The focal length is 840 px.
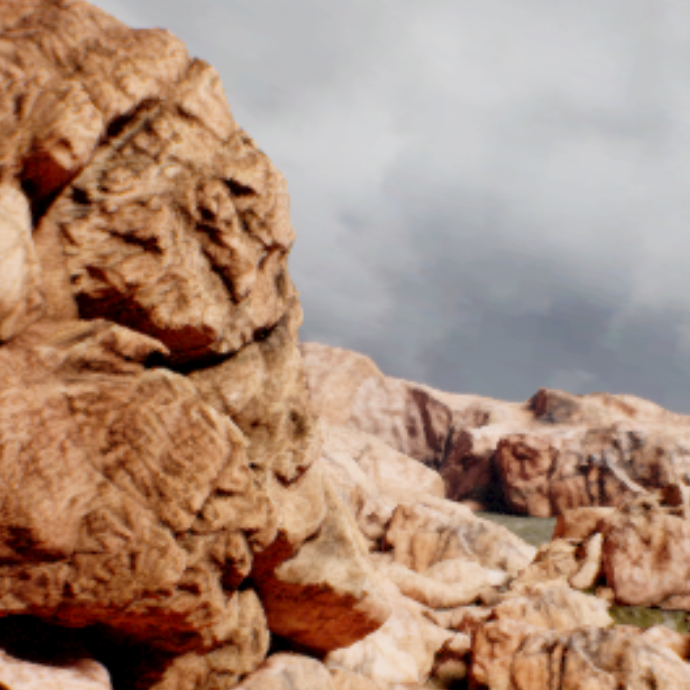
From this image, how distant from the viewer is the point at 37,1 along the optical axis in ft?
121

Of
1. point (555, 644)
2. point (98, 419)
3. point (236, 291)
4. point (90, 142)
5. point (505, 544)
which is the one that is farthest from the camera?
point (505, 544)

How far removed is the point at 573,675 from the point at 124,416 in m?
25.1

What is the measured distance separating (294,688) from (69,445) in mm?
14870

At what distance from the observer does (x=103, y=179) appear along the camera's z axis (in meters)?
33.1

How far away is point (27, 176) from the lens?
101ft

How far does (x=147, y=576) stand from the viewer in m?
27.8

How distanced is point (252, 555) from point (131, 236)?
42.0 ft

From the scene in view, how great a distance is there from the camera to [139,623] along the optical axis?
31.7m

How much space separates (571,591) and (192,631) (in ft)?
86.3

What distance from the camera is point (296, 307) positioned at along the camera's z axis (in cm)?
4087

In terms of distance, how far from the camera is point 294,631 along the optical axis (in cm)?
3774

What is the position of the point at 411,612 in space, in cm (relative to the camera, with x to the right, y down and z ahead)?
(407, 1607, 4794)

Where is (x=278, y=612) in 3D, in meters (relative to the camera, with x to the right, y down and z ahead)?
(-2.85, 12.16, 36.93)

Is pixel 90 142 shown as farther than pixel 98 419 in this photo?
Yes

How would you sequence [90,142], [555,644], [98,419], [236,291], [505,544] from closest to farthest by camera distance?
[98,419] < [90,142] < [236,291] < [555,644] < [505,544]

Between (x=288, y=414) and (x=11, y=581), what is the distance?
12574 millimetres

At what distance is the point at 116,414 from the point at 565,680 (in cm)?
2520

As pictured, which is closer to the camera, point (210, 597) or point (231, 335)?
point (210, 597)

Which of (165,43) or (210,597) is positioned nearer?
(210,597)

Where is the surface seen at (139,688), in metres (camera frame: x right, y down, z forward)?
(-8.22, 14.19, 34.00)

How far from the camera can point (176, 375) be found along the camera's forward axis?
33532 millimetres

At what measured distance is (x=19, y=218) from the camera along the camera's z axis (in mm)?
30044
